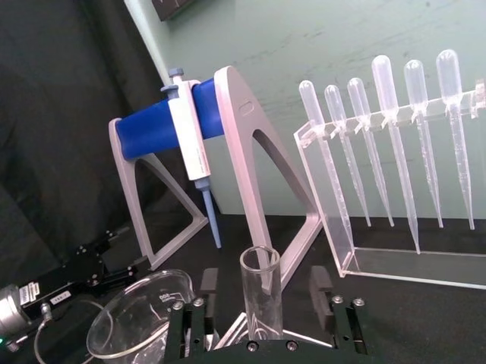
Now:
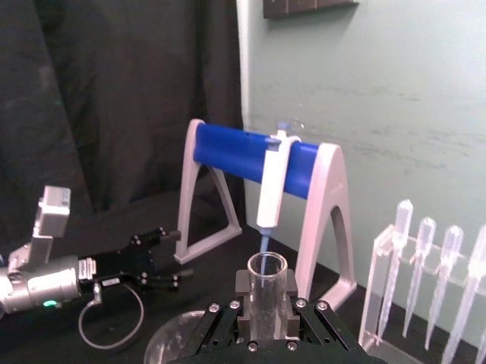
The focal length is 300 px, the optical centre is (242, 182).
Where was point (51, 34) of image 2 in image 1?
out of view
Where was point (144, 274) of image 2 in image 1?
[94, 276]
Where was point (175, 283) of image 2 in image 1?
[130, 273]
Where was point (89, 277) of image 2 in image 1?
[33, 299]
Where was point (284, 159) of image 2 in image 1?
[188, 103]
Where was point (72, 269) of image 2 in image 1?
[9, 298]
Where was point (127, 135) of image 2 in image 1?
[68, 174]
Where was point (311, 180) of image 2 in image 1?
[219, 111]
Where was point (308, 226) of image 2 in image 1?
[235, 156]
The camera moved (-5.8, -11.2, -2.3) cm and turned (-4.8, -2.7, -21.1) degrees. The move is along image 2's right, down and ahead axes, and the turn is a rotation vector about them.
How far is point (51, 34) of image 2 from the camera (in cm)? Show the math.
Match in image 1: out of view, so can't triangulate
Depth by eye ~ 63.9 cm
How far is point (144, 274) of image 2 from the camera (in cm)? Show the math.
Match in image 1: (94, 276)
Lens distortion: small
With the camera's turn undone = (94, 276) rotated by (4.8, 2.7, 21.1) degrees = (95, 193)
Parallax in y = 193 - 274 = -81 px
Pixels from centre = 193 - 182 = 11 px
Depth = (focal length * move down - pixels from centre * move ahead) / parallax = (300 * (-11.2) - 11 * (-2.3)) / (-81) = (-3360 - (-25.3)) / (-81) = -3334.7 / (-81) = 41.2 cm
